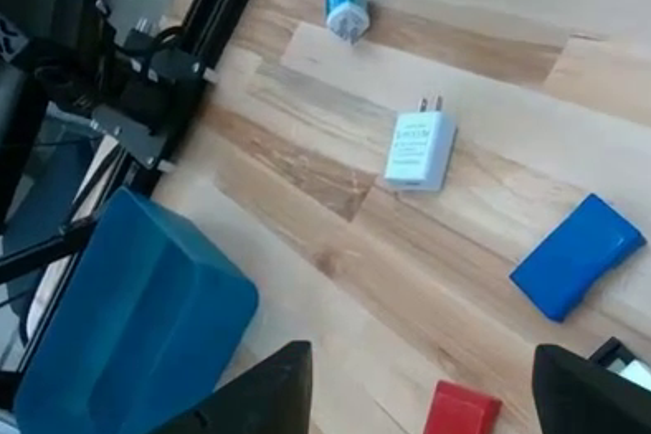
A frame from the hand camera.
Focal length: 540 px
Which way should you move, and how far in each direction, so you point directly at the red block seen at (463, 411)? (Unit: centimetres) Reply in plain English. To point right at the red block seen at (463, 411), I need to shift 3.8 cm right and 11.9 cm down.
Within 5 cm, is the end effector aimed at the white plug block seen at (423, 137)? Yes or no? Yes.
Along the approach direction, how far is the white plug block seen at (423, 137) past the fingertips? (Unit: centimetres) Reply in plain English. Only counting the approach direction, the white plug block seen at (423, 137) is forward of the fingertip plane by 26.0 cm.
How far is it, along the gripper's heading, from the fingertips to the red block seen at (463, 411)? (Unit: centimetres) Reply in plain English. The gripper's remaining advance to be level with the red block seen at (463, 411) is 15.4 cm.
